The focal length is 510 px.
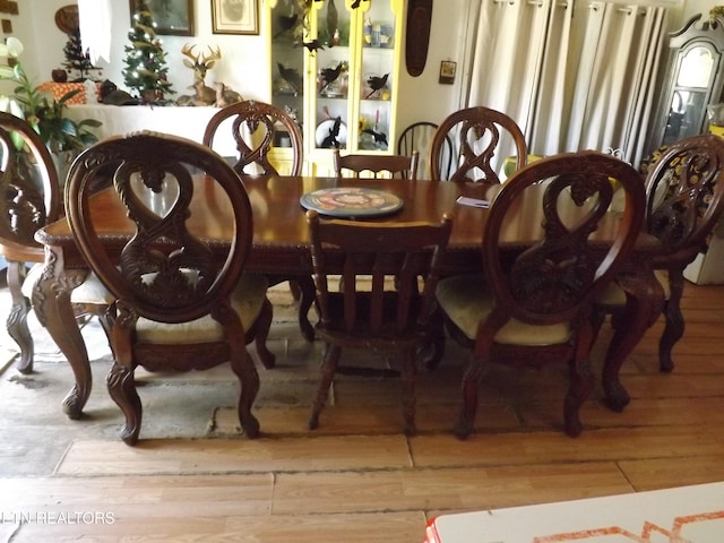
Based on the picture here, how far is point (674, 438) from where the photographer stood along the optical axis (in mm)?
1880

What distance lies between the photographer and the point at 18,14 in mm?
3326

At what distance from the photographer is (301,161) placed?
252 cm

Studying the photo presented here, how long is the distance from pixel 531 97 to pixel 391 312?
2.91 meters

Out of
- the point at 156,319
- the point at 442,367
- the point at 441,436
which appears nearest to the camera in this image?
the point at 156,319

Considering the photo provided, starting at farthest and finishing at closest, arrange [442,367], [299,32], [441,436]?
[299,32]
[442,367]
[441,436]

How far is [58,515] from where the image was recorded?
1438 millimetres

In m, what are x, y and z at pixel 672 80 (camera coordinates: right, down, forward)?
(2.30, -1.41, 3.79)

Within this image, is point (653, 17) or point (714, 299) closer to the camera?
point (714, 299)

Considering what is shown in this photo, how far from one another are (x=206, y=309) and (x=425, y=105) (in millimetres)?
3124

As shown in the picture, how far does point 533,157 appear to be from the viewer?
13.1ft

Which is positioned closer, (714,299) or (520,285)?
(520,285)

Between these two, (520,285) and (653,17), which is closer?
(520,285)

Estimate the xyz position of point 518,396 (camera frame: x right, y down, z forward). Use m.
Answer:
(0.64, 0.51, 2.09)

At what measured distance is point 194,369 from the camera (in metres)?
1.64

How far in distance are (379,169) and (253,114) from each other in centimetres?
64

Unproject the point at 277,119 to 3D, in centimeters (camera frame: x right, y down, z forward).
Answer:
(-41, -73, 247)

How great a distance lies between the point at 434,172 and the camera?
2.56 meters

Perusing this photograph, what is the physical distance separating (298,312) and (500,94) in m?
2.50

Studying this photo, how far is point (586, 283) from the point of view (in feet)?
5.25

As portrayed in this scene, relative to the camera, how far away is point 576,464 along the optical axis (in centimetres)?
173

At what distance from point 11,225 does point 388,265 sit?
56.6 inches

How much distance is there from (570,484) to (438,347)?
0.75 meters
